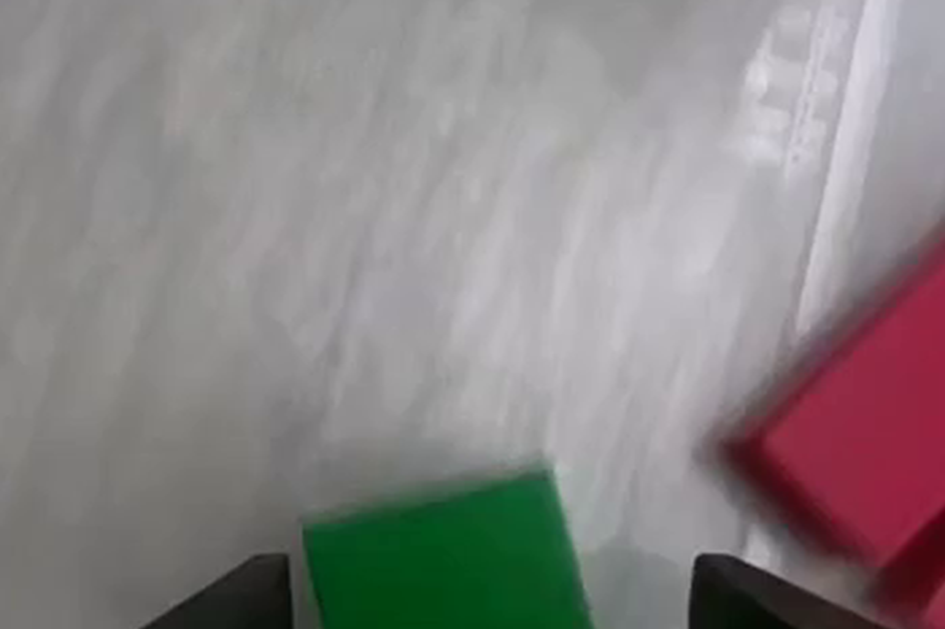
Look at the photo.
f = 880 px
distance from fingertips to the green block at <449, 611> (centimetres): 1
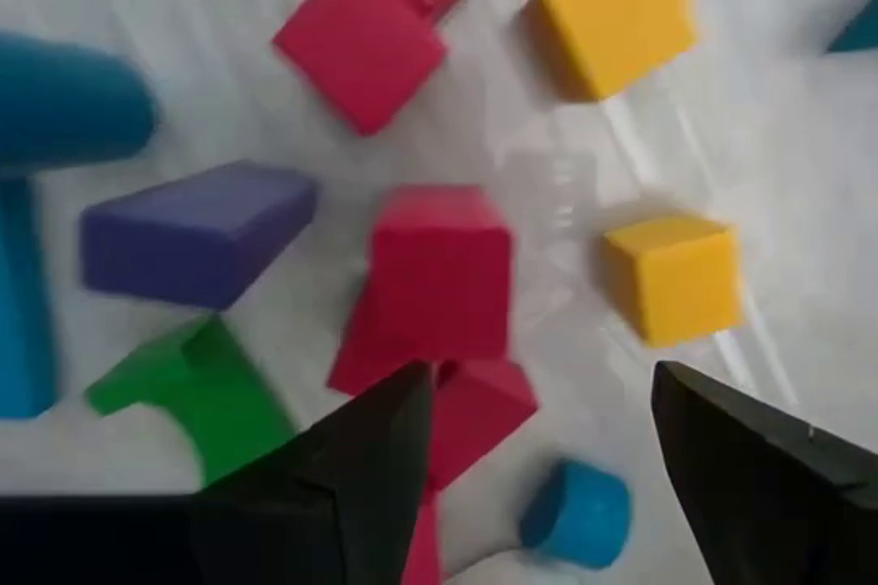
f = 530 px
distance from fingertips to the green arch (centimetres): 12
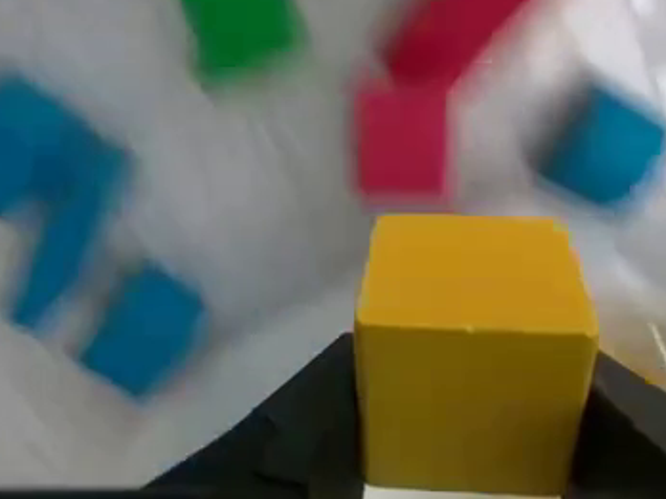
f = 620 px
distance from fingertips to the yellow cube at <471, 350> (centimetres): 3
